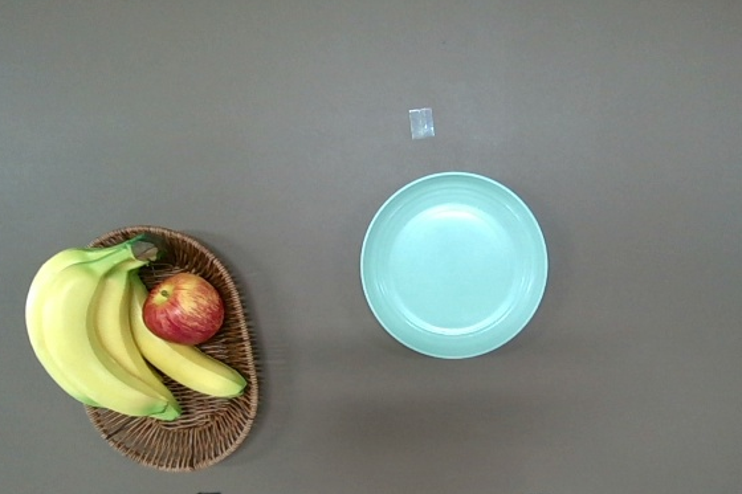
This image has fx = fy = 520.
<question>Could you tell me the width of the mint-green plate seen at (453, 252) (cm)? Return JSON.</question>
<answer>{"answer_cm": 19.7}</answer>
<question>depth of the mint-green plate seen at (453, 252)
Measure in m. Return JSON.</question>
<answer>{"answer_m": 0.558}</answer>
